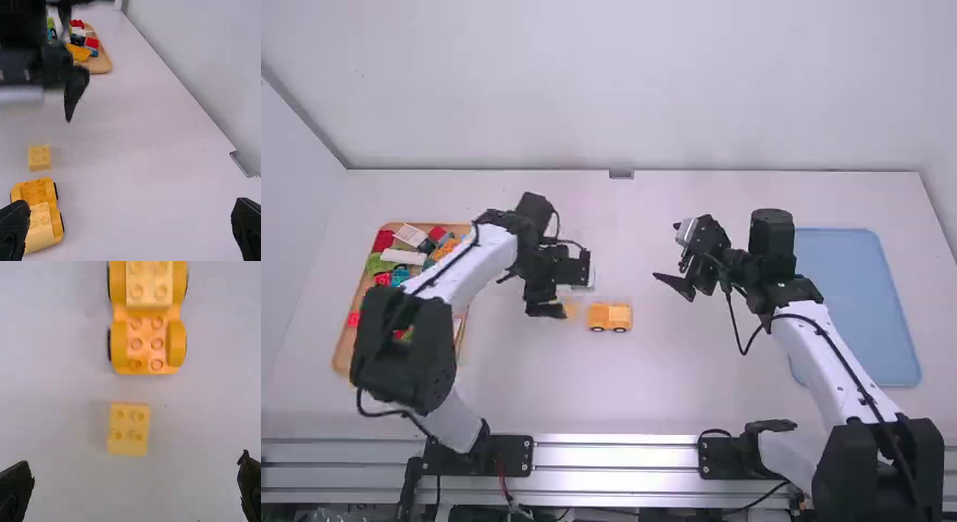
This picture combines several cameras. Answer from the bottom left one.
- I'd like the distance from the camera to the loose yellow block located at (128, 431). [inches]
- The z-distance from the camera to the loose yellow block located at (128, 431) is 7.0 inches.
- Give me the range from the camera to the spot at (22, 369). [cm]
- The estimated depth of the spot at (22, 369) from the camera is 19.2 centimetres.
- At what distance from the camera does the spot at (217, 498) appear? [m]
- The spot at (217, 498) is at a depth of 0.202 metres.
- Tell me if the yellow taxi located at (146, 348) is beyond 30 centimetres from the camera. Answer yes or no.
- No
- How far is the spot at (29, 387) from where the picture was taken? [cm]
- From the viewpoint of this photo, the spot at (29, 387) is 19.3 centimetres away.
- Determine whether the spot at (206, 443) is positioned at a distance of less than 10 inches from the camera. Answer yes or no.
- Yes
